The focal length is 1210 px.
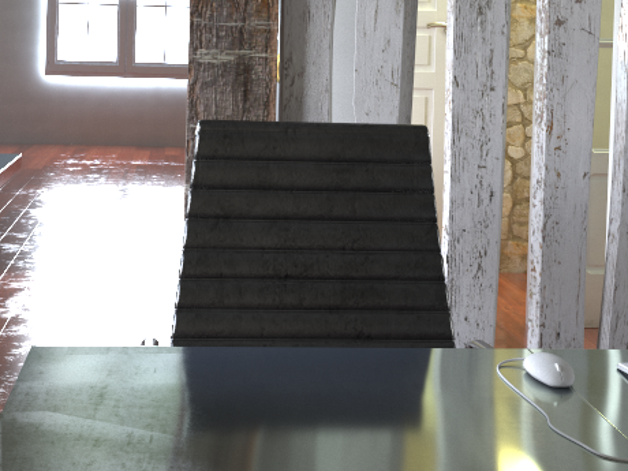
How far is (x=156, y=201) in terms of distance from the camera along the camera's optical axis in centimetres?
830

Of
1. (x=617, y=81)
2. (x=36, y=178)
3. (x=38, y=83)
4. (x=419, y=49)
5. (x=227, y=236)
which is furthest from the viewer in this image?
(x=38, y=83)

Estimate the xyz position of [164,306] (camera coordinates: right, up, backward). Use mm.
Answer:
(-638, -298, -5234)

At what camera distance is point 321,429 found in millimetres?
1419

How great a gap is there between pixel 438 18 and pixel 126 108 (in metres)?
6.56

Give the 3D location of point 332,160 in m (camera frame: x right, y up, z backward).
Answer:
(0.03, 0.13, -2.15)

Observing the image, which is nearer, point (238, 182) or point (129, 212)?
point (238, 182)

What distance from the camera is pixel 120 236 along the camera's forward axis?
688 cm

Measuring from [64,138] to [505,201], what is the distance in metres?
6.82

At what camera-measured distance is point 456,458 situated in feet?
4.41

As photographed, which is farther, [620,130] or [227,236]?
[620,130]

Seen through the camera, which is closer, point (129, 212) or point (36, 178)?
point (129, 212)

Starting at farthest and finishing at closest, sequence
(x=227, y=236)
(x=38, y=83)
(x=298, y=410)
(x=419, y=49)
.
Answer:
(x=38, y=83), (x=419, y=49), (x=227, y=236), (x=298, y=410)

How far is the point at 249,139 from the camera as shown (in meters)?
2.13

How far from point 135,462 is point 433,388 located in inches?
17.8

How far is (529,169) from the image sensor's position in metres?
6.17

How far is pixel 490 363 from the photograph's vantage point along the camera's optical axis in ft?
5.64

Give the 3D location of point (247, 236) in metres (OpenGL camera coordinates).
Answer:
(-0.12, 0.00, -2.13)

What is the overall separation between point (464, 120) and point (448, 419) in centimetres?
114

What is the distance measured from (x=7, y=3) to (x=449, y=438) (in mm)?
11076

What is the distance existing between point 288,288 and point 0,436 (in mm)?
831

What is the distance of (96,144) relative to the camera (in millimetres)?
12052

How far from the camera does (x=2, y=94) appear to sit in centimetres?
1186
